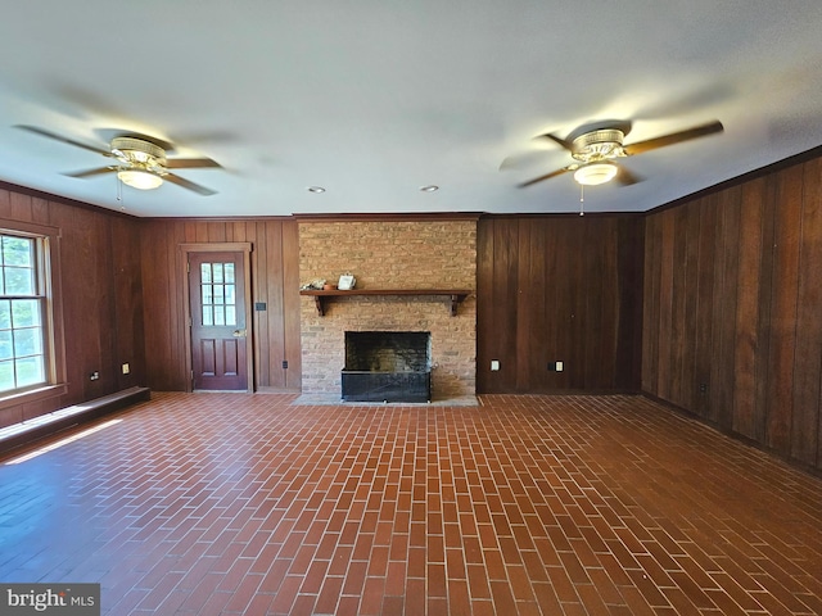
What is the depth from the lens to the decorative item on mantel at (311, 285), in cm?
442.6
